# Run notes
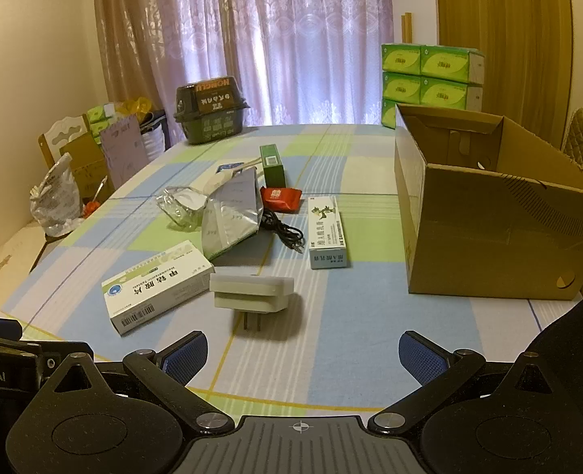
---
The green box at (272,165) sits 456 mm from the camera.
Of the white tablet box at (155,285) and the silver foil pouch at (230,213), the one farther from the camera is the silver foil pouch.
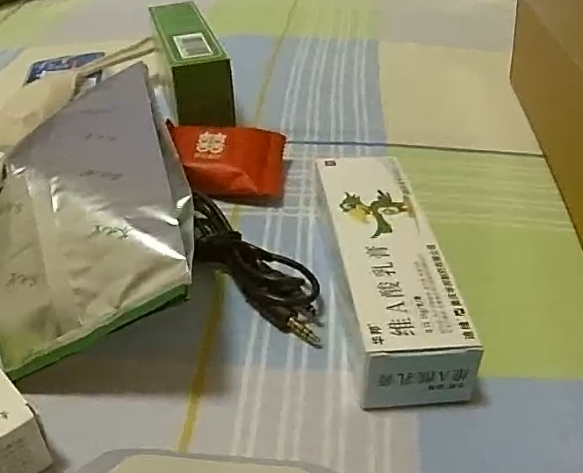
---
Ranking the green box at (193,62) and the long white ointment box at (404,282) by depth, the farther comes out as the green box.
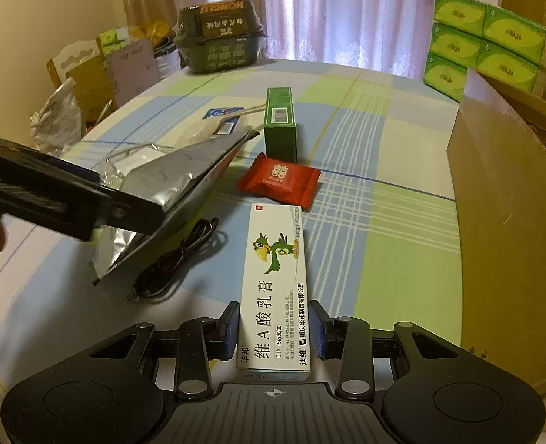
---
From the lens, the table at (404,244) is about 217 mm away.
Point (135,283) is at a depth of 191 mm.
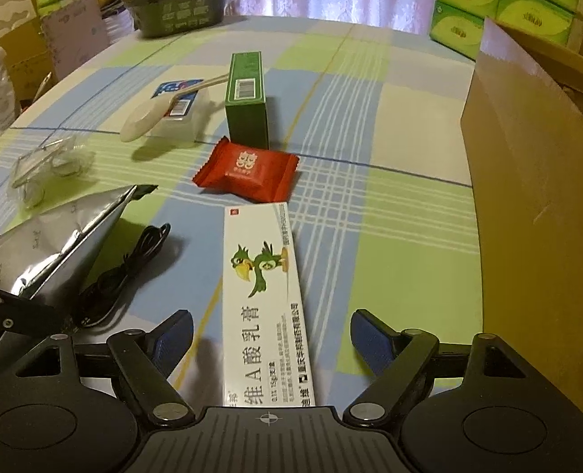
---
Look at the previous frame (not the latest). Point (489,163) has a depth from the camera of 167 mm.
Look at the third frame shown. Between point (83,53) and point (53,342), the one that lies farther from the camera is point (83,53).
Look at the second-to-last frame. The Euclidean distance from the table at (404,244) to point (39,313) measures 333 mm.
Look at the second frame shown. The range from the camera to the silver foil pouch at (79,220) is 223 mm.
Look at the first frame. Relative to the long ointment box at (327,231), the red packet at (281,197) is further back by 103 mm.
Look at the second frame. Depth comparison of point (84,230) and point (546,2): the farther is point (546,2).
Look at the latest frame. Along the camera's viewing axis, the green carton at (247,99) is 236 mm out.
